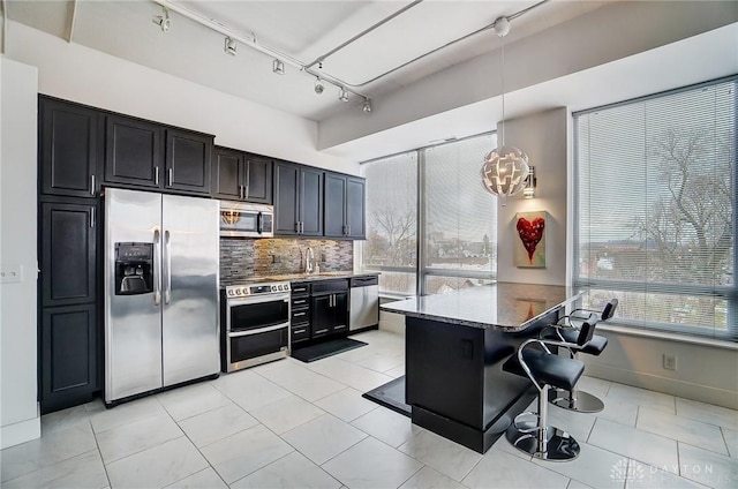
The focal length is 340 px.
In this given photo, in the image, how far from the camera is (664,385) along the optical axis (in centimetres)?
321

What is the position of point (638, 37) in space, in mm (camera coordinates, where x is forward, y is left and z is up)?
(2670, -2098, 1613)

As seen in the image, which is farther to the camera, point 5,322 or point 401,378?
point 401,378

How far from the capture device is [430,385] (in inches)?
99.8

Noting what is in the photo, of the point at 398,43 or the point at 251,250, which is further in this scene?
the point at 251,250

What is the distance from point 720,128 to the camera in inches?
122

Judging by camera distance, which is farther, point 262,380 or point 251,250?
point 251,250

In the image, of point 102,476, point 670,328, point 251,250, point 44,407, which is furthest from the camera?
point 251,250

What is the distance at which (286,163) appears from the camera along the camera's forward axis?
15.3ft

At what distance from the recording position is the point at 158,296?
3148mm

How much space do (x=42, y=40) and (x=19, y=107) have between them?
1.24m

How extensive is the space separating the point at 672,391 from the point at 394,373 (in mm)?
2579

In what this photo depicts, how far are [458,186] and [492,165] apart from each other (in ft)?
6.50

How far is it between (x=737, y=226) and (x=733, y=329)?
0.91 meters

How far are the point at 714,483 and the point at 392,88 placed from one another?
4.37 metres

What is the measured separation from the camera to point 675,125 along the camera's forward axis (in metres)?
3.30

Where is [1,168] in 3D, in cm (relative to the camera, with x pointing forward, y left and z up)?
(234, 251, 52)

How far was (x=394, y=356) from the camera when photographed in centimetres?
422

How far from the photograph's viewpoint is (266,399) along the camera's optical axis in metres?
3.07

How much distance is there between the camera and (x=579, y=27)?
293 cm

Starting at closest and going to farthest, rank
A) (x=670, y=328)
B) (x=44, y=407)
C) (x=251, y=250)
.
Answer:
(x=44, y=407) → (x=670, y=328) → (x=251, y=250)

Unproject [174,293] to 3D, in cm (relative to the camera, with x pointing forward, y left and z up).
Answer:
(326, 185, -47)

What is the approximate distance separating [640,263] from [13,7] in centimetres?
609
